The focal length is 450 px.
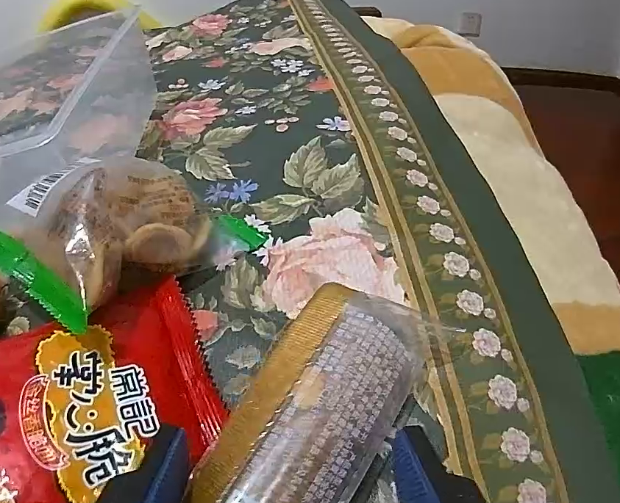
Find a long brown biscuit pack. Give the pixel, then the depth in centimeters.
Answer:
[302, 428], 9.4 centimeters

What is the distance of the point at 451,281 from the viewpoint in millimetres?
167

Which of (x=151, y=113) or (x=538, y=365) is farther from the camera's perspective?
(x=151, y=113)

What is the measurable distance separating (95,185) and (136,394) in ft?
0.25

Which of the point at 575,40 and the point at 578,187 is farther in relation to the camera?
the point at 575,40

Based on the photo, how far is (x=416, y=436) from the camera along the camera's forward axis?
0.10 m

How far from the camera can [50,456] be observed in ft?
0.35

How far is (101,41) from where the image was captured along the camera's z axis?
0.850 feet

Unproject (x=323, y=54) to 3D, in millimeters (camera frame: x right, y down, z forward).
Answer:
(12, -159, 340)

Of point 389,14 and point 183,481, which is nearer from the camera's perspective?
point 183,481

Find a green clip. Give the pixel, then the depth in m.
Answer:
(34,280), 0.134 m

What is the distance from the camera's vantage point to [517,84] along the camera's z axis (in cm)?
166.0

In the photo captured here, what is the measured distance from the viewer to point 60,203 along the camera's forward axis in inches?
5.66

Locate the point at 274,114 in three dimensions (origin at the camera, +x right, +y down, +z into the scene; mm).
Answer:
(-20, -83, 264)

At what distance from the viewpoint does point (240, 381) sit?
147 millimetres

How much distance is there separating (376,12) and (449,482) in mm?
867

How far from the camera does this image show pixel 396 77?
28.7cm

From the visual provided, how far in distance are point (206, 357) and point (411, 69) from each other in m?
0.24

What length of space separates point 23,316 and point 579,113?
191.7 cm

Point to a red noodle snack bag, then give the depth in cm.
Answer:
(67, 421), 11.5 cm
